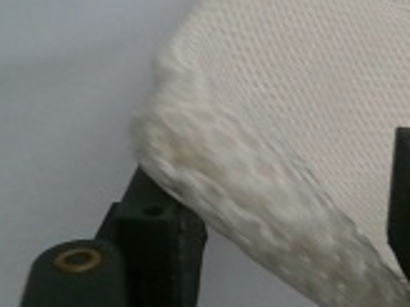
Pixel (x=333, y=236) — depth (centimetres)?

9.1

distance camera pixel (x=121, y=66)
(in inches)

6.7

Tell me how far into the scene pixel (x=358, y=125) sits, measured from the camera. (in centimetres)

18.5

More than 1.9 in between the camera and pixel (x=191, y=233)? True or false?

True.

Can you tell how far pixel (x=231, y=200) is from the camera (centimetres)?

9.0

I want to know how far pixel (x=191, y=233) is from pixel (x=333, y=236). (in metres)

0.024

